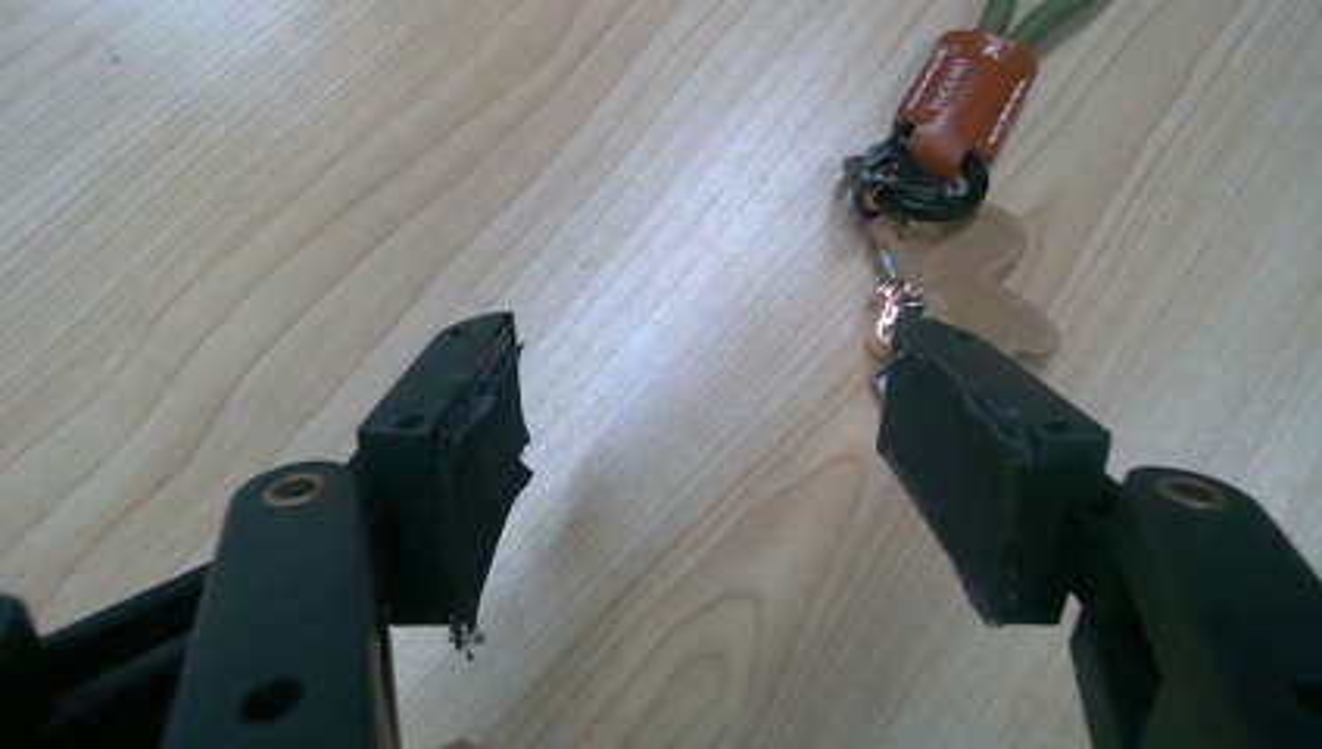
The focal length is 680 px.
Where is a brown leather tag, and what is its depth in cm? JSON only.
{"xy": [955, 257], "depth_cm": 16.2}
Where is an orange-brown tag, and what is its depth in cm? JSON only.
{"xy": [964, 95], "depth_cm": 16.2}
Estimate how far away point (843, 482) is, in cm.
15.1
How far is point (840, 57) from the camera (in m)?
0.183
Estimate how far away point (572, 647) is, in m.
0.140
